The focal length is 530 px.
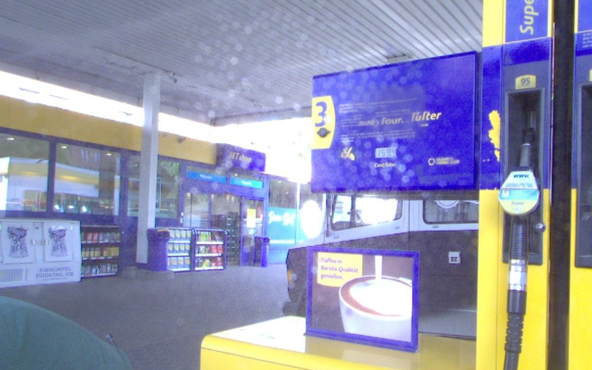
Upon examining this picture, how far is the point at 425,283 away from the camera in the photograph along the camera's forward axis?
17.8 ft

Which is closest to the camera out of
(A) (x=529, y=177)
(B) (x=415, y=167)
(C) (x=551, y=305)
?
(A) (x=529, y=177)

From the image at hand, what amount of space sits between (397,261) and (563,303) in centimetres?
160

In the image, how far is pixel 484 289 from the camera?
506 centimetres

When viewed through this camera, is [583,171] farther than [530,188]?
Yes

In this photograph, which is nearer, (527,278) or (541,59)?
(541,59)

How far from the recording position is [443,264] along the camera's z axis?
534 centimetres

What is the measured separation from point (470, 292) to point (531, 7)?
4.41m

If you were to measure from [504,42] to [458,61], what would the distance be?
0.11 metres

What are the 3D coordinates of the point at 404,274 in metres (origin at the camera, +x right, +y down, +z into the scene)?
(1.21, 0.91, 5.56)

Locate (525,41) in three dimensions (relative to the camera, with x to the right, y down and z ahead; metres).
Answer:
(0.51, -0.30, 1.15)

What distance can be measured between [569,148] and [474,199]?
0.22m

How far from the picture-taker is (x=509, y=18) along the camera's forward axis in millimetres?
1185

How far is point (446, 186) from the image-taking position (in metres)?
1.45

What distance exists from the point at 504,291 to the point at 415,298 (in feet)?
3.01

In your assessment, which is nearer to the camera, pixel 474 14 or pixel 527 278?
pixel 474 14

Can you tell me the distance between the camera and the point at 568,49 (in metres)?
1.15

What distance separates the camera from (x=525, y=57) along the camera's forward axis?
3.78ft

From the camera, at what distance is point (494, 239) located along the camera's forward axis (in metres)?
1.50

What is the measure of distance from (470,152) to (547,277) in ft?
13.6

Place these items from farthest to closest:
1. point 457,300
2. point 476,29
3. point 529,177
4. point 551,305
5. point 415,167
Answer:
point 457,300, point 551,305, point 415,167, point 476,29, point 529,177

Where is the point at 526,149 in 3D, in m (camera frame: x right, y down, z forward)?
(0.57, -0.08, 1.27)

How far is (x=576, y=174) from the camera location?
1.28m
